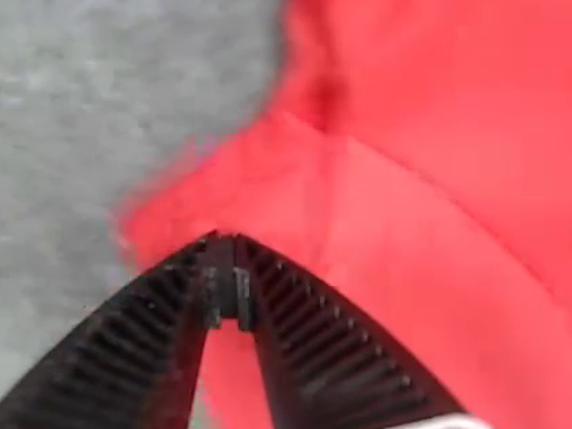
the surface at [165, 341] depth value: 3.9 inches
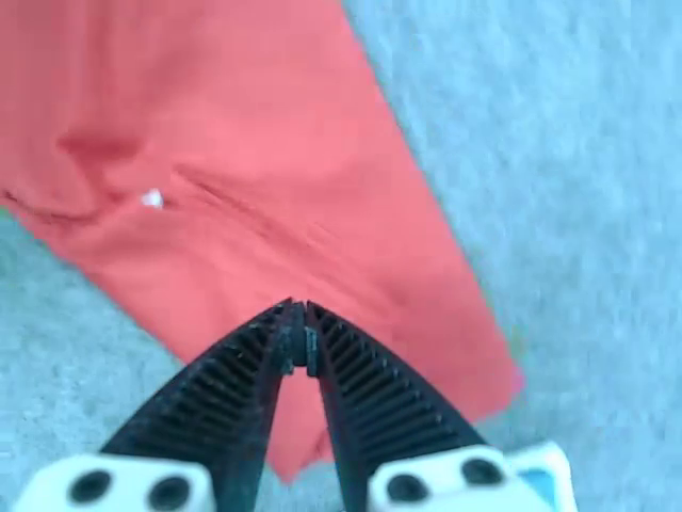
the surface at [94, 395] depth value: 8.4 inches
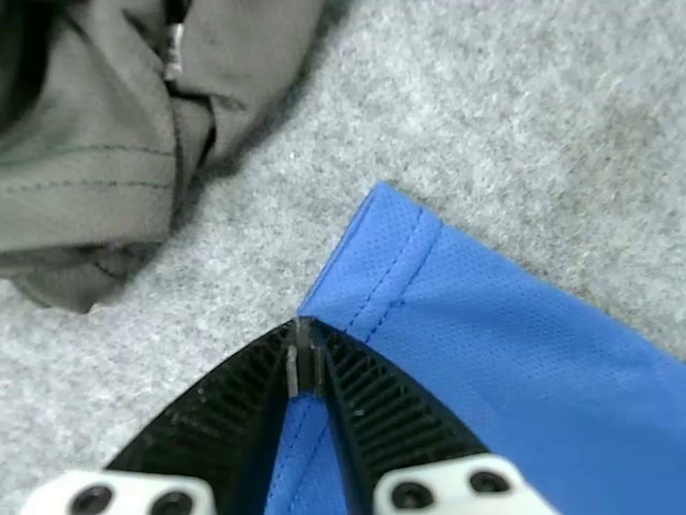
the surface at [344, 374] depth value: 4.1 inches
